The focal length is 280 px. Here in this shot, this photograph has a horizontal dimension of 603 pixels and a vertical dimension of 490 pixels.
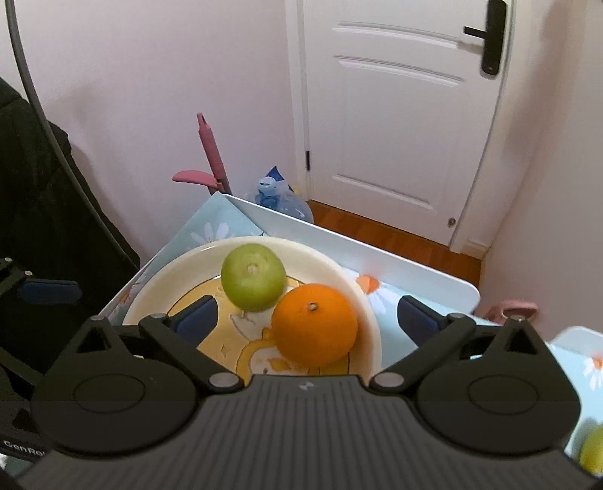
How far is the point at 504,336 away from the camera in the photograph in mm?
66

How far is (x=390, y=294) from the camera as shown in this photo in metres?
0.239

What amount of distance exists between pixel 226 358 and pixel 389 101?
1.034 meters

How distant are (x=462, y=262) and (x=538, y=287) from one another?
68.2 centimetres

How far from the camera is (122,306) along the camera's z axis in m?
0.200

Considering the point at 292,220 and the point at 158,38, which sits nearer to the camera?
the point at 292,220

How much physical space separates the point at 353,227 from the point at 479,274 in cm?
67.1

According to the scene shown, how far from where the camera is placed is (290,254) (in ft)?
0.798

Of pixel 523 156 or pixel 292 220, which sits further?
pixel 523 156

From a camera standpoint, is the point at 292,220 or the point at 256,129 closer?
the point at 292,220

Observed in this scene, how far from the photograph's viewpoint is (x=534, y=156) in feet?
2.446

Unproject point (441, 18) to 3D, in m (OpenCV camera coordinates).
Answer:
(0.449, -0.699, 0.637)

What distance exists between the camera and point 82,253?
39.1 centimetres

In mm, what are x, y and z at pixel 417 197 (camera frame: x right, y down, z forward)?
(498, -154, 1177)

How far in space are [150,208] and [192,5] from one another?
60.3 cm

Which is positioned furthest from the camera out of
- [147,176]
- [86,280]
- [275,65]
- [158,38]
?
[275,65]

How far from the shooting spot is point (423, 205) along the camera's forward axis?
1.185 m

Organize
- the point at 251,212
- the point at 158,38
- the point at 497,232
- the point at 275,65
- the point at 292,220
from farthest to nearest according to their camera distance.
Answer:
the point at 497,232
the point at 275,65
the point at 158,38
the point at 251,212
the point at 292,220

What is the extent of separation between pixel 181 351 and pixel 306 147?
130.8cm

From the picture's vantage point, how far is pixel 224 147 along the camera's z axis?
2.996ft

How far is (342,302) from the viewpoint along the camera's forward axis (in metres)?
0.185

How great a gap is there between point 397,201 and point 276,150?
59.5 centimetres

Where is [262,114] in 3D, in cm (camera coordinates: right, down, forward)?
(-16.7, -45.9, 102.0)
